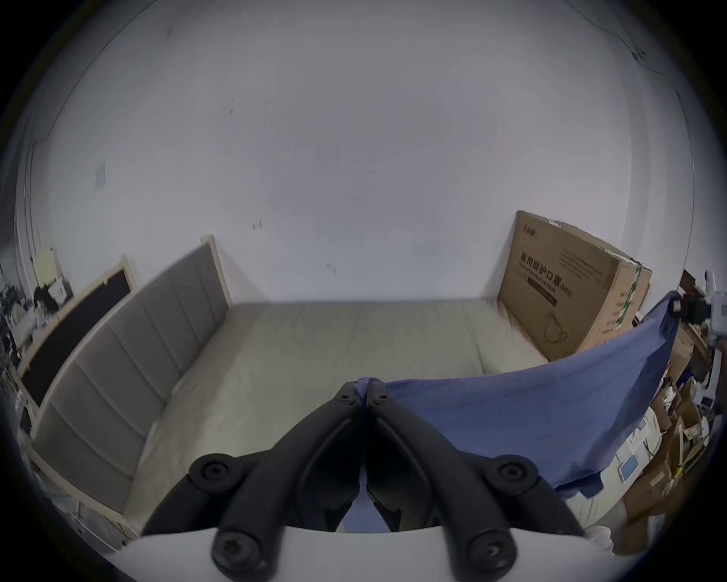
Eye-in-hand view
Estimate the camera's range to the spot at (218,229).
(A) 86.9cm
(B) 338.2cm
(C) 171.5cm
(D) 667.0cm
Answer: (A) 86.9cm
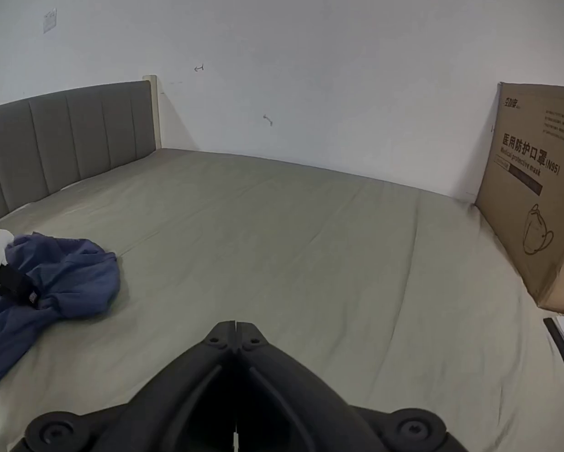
Estimate the camera's range to the spot at (183,39).
(A) 55.3cm
(B) 33.2cm
(C) 19.9cm
(D) 92.2cm
Answer: (D) 92.2cm
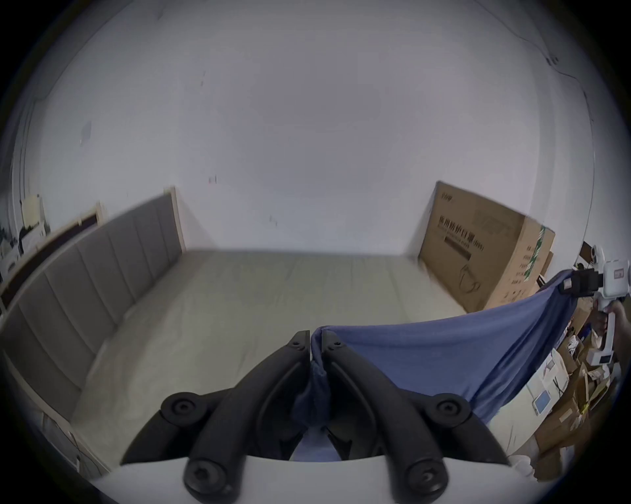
Estimate the camera's range to the spot at (440,249).
(A) 327.4cm
(B) 90.7cm
(C) 172.3cm
Answer: (B) 90.7cm
